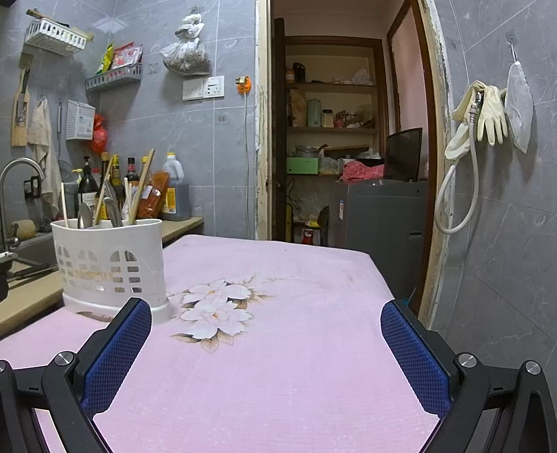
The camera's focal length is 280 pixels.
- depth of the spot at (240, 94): 93.7 centimeters.
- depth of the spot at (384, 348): 26.9 centimeters.
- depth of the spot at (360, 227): 136.1 centimeters.
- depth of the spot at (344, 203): 138.0 centimeters.
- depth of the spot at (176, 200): 93.6 centimeters.
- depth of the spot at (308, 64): 209.2 centimeters.
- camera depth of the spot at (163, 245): 75.8 centimeters.
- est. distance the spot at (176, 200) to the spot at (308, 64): 186.3 centimeters.
